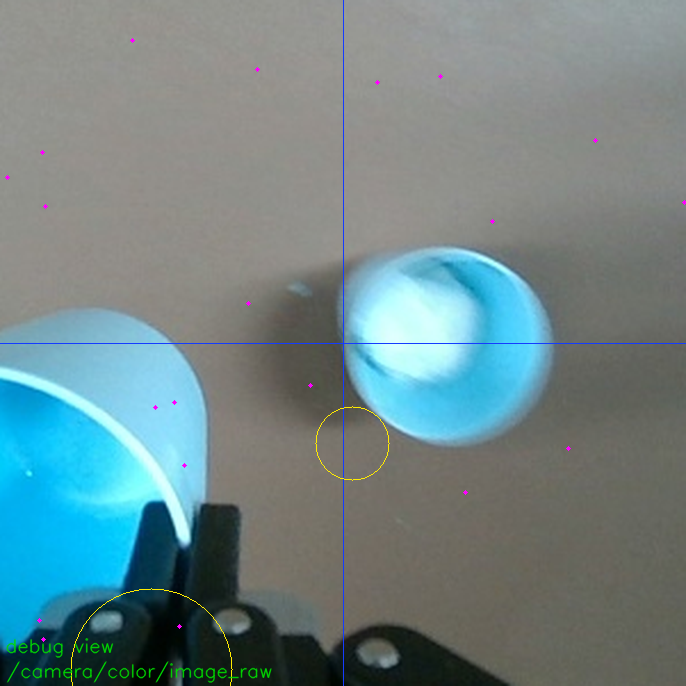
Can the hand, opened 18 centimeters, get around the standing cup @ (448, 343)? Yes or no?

yes

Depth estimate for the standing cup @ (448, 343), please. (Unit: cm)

40.1 centimeters or so.

